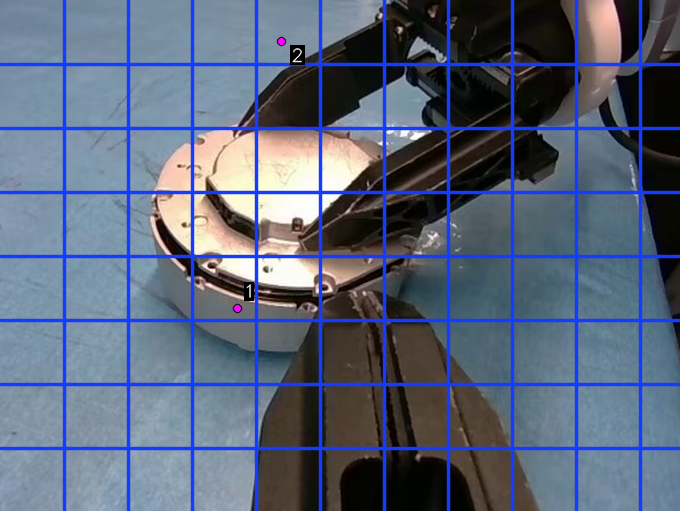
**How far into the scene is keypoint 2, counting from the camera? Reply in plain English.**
That's 15.2 inches.

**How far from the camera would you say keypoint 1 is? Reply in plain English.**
It's about 6.3 inches away.

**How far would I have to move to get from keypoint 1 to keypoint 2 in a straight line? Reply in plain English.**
Just about 11.3 inches.

